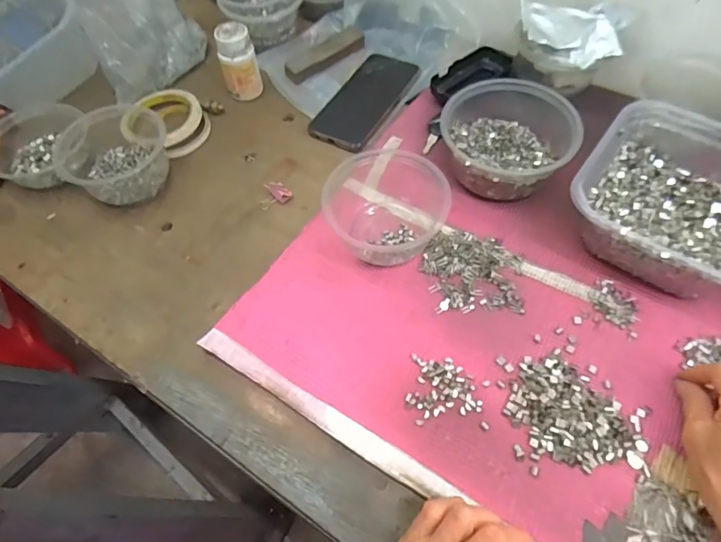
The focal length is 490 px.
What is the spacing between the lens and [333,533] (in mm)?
372

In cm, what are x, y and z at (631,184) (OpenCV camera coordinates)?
(26.7, -8.5, 48.2)

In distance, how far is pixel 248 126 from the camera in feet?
1.988

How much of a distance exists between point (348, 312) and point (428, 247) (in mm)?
103

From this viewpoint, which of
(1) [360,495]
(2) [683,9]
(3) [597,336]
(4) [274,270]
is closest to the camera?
(1) [360,495]

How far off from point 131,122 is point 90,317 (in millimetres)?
257

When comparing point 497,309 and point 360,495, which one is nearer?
point 360,495

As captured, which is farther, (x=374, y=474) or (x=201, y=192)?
(x=201, y=192)

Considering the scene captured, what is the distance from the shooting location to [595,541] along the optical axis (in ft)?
1.149

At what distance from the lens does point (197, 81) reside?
2.115 ft

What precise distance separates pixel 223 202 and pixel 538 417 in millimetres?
377

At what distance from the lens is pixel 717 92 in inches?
21.54

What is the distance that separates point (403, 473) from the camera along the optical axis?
38.0 cm

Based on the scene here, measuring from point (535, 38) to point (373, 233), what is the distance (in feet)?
0.892

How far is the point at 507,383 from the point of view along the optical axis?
0.411 m

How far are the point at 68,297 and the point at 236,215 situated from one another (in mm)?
182

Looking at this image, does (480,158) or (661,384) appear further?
(480,158)

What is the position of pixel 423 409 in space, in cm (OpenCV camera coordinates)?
(5.2, 11.3, 40.1)

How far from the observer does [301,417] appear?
408mm

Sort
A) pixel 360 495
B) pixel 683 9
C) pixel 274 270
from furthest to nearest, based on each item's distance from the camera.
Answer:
pixel 683 9 > pixel 274 270 > pixel 360 495

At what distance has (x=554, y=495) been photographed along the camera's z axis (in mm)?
366

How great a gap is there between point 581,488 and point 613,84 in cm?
46.5

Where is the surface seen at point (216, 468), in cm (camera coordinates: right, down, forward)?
(-29.5, 40.5, 100.8)
